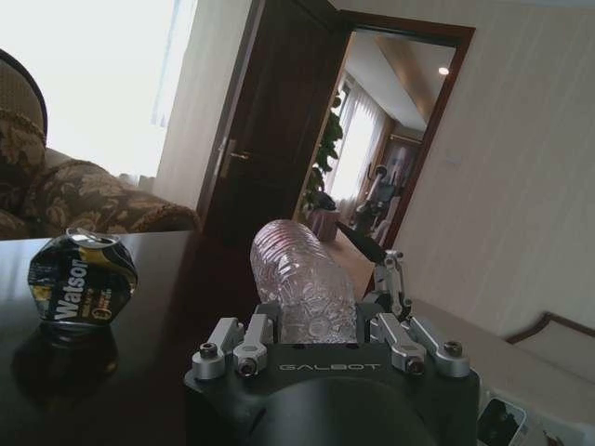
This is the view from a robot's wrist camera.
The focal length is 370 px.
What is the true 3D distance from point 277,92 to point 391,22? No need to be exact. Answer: about 0.9 meters
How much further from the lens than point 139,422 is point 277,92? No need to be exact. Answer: about 1.9 meters
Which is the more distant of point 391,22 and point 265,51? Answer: point 391,22
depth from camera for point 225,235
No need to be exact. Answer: about 2.3 meters
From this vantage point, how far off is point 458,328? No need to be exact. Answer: about 2.0 meters
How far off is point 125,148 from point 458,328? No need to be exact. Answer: about 2.5 meters
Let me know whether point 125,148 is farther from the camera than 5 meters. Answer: nope
